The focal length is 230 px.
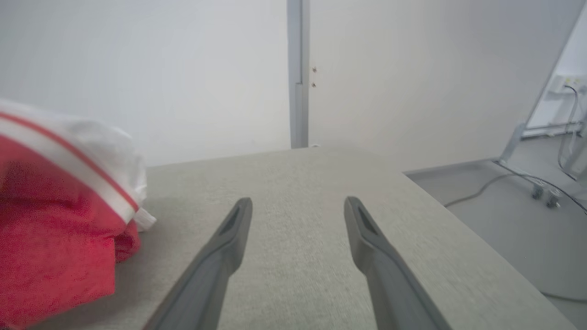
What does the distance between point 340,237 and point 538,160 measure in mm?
1390

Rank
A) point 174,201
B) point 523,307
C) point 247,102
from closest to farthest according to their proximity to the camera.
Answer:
point 523,307, point 174,201, point 247,102

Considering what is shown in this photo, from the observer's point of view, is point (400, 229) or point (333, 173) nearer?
point (400, 229)

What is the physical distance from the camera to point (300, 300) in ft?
0.646

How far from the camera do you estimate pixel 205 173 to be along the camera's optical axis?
0.368 metres

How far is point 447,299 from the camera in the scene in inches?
7.51

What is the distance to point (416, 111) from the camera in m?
0.687

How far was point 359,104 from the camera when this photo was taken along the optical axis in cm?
62.3

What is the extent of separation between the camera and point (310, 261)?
0.744 ft

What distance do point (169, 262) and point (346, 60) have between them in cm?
54.5

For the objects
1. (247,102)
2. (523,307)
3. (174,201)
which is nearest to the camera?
(523,307)

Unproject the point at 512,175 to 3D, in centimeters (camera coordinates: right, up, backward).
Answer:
(97.5, -5.1, -95.3)

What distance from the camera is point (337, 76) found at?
56.4cm

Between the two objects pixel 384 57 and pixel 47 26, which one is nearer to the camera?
pixel 47 26

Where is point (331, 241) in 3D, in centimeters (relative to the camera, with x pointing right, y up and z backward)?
(4.3, -8.6, -24.7)

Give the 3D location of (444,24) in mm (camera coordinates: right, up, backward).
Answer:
(394, 362, -564)

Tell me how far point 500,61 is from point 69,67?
1098 millimetres

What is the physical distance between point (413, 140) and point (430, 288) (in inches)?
25.37

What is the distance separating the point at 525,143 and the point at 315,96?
136.7cm

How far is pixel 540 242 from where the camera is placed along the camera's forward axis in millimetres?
672

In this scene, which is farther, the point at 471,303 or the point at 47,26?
the point at 47,26

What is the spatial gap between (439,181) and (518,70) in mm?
472

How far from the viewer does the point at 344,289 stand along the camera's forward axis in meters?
0.203
